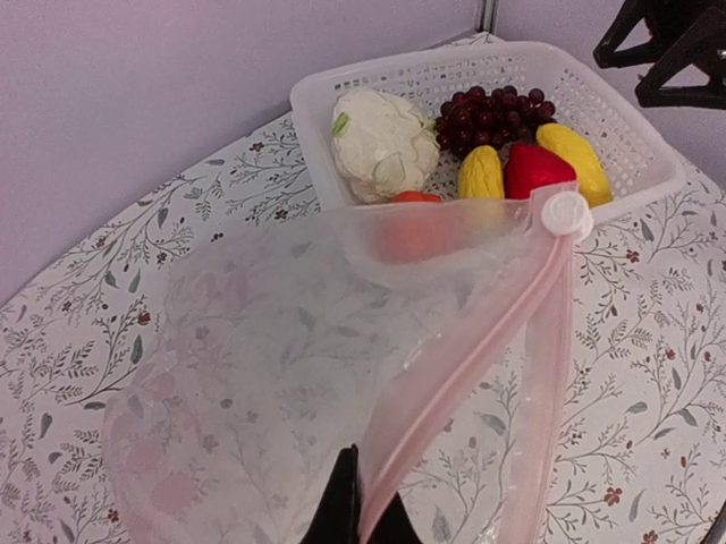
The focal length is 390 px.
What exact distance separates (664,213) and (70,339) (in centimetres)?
72.4

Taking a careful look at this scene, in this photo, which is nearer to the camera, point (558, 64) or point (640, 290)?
point (640, 290)

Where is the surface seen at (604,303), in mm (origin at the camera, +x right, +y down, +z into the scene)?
(242, 36, 330)

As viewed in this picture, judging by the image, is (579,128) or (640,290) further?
(579,128)

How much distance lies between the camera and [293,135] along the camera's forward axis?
0.478 m

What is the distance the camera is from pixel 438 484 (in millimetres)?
265

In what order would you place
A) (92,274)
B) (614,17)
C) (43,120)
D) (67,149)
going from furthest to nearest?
(614,17) → (92,274) → (67,149) → (43,120)

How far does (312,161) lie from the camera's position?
302mm

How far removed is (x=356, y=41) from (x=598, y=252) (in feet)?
1.459

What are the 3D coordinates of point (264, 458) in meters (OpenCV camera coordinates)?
(-0.077, 0.156, 0.284)

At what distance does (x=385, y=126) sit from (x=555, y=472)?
340 millimetres

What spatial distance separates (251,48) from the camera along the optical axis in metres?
0.424

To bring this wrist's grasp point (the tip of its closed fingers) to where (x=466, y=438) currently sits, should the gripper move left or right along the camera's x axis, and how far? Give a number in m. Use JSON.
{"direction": "right", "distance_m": 0.086}

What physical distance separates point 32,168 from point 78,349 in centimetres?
21.6

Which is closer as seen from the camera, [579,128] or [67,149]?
[67,149]

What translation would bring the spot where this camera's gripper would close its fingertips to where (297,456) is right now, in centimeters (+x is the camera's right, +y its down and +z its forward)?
(-5.0, 10.0, 19.0)

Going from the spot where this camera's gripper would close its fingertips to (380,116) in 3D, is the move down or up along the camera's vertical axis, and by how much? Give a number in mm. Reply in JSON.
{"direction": "up", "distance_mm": 194}

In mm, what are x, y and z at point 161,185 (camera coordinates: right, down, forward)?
(-259, -107, 455)

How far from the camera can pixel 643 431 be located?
0.859 feet

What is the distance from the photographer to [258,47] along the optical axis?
42.7cm

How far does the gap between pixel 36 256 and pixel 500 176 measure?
1.874 ft

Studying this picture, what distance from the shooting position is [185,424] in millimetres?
300

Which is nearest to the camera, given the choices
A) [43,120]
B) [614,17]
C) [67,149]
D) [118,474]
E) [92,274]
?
[118,474]

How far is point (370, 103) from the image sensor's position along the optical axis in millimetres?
348

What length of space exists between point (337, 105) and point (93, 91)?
0.276 metres

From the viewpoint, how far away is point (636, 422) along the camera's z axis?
0.877 ft

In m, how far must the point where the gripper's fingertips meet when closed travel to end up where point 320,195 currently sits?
0.219
